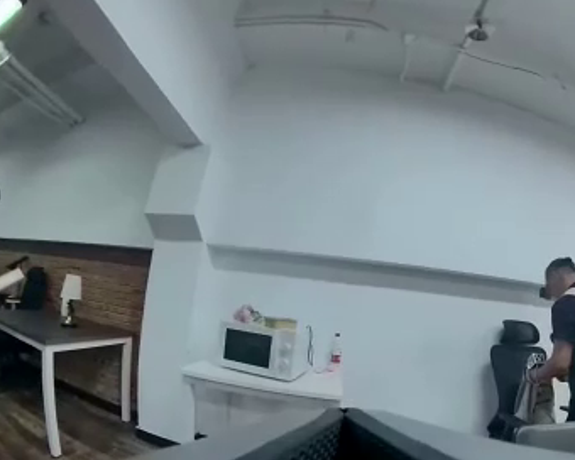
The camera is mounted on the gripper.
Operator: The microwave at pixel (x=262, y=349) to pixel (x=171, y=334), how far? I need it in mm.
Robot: 812
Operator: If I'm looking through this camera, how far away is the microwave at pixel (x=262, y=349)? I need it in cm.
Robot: 117
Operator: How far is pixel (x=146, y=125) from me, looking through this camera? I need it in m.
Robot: 2.39
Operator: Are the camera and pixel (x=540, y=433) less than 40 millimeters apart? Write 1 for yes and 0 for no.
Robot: 0
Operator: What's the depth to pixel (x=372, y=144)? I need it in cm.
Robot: 179
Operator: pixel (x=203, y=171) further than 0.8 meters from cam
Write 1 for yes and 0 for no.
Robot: 1
